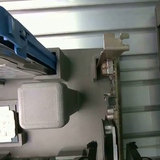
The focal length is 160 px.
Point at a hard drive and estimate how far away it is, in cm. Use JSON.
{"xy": [3, 61], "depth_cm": 11.9}
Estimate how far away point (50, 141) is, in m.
0.236
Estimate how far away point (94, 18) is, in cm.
23.9
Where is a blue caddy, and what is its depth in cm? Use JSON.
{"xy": [14, 28], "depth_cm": 9.7}
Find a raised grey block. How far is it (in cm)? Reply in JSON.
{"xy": [40, 105], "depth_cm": 9.5}
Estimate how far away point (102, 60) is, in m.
0.156
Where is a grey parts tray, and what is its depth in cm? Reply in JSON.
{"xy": [84, 126], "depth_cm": 23.7}
